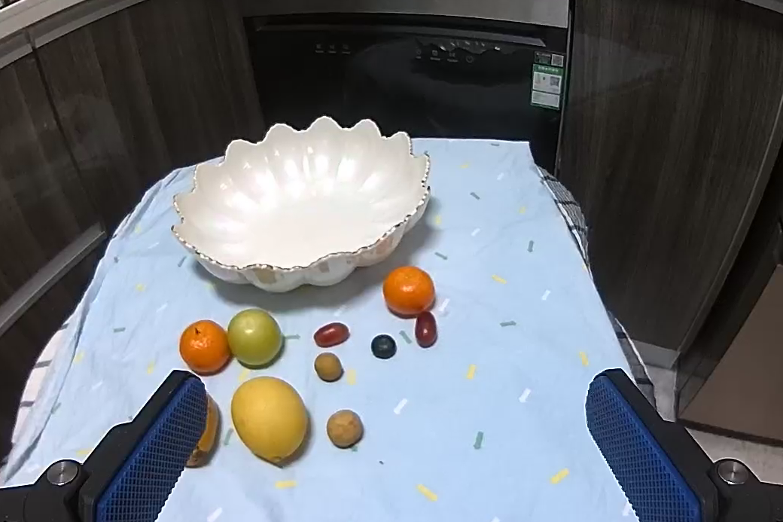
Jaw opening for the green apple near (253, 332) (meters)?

0.049

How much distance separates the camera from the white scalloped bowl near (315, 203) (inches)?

22.0

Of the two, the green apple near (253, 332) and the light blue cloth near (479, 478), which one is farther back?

green apple

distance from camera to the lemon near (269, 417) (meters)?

0.290

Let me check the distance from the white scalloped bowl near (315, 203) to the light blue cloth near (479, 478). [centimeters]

37.6

